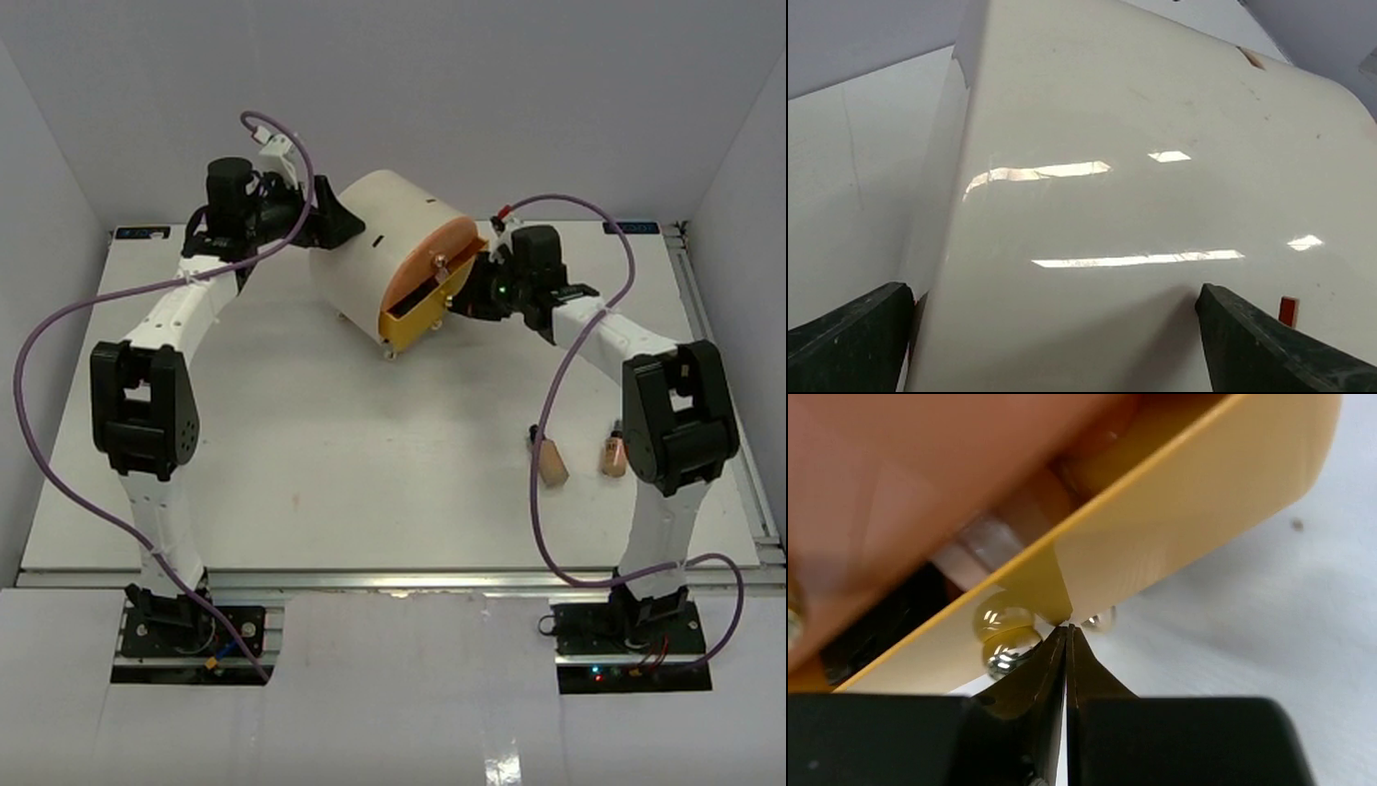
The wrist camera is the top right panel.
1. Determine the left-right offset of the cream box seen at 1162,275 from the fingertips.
right by 0.031 m
